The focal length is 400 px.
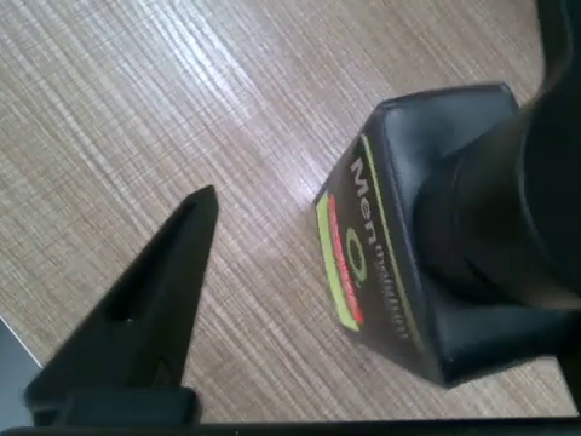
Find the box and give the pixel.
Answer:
[386, 253]

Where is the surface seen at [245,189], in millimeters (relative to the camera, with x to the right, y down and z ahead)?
(-20, -13, 181)

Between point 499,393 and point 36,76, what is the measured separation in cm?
25.4

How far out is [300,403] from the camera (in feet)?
0.56

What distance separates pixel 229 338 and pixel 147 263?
9.2 cm

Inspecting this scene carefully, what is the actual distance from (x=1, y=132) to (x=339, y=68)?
0.15 m

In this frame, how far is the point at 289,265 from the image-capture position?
0.18 m

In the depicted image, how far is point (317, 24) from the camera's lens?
18.7cm

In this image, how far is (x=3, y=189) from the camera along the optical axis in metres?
0.17

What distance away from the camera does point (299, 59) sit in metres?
0.19

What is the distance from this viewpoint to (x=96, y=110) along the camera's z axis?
0.590 ft

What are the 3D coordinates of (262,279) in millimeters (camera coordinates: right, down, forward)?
(-12, 27, 177)

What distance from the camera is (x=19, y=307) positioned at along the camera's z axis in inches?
6.62

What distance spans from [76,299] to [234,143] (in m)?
0.09

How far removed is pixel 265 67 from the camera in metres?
0.19
